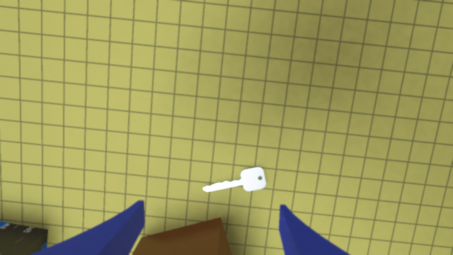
**Question:** What's the left-right separation from the fingertips to the key?
**Answer:** 0.8 inches right.

**Question:** how far forward must the claw go to be level with the key
**Answer:** 4.5 inches or so.

**Question:** Camera view: the spot at pixel (x=432, y=129) left or right of the gripper?
**Answer:** For the spot at pixel (x=432, y=129), it's right.

**Question:** In this image, how far are the gripper's fingertips from the spot at pixel (x=306, y=202)?
**Answer:** Close to 5.8 inches.

**Question:** Where is the spot at pixel (x=178, y=148) left-right relative to the gripper fingers, and how far?
**Answer:** Approximately 1.5 inches left.

**Question:** The spot at pixel (x=432, y=129): does the gripper go up or down in its camera picture to point straight at it?
**Answer:** Camera frame says up.

**Question:** What forward distance along the tool axis separates the fingertips from the spot at pixel (x=432, y=129)?
**Answer:** About 4.8 inches, forward only.

**Question:** Along the gripper's forward direction, how far do the fingertips have left to the spot at pixel (x=178, y=148)?
**Answer:** 4.6 inches or so.

